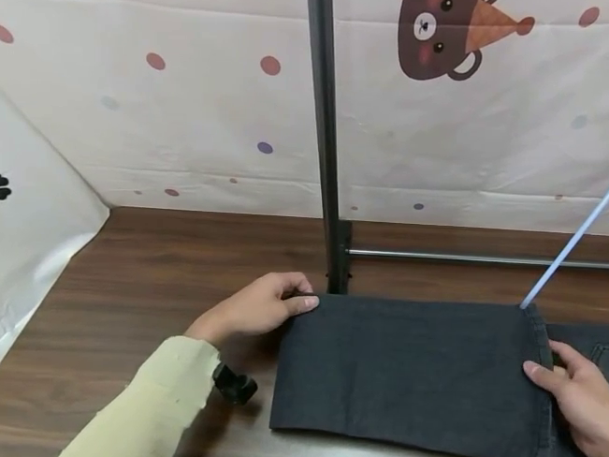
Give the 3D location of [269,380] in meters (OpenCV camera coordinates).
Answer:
(-0.043, 0.210, 0.547)

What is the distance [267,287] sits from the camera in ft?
1.651

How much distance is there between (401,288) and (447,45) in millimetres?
343

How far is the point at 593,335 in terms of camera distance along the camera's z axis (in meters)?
0.501

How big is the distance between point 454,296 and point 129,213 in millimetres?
541

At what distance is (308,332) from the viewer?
1.681 feet

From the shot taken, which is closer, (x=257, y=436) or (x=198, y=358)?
(x=198, y=358)

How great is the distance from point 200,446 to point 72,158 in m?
0.459

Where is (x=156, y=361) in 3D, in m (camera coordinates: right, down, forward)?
(-0.136, 0.138, 0.429)

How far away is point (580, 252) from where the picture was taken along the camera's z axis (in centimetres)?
67.2

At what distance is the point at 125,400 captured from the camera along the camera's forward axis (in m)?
0.409

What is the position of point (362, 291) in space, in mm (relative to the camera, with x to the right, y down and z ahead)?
(82, 98, 598)

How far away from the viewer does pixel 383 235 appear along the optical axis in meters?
0.665

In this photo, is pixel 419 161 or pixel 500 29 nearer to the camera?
pixel 500 29

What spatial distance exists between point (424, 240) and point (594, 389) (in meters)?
0.331

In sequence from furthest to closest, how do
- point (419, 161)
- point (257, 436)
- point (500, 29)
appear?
1. point (419, 161)
2. point (257, 436)
3. point (500, 29)

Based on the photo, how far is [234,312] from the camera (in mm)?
473

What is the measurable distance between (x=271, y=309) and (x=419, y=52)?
33.4 cm

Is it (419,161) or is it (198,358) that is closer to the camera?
(198,358)

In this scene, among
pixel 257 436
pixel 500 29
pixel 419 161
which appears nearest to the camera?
pixel 500 29

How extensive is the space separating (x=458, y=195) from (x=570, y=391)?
0.330 meters

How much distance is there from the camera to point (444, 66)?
42.8 cm

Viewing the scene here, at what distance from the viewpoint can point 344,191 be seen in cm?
64.6
